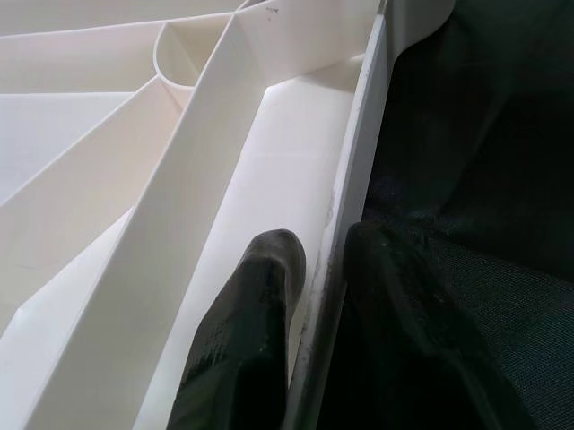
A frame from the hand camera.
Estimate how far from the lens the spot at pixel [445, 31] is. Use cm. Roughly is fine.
15 cm
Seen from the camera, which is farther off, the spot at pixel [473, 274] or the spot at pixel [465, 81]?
the spot at pixel [465, 81]
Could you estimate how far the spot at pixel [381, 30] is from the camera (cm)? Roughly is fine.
12 cm
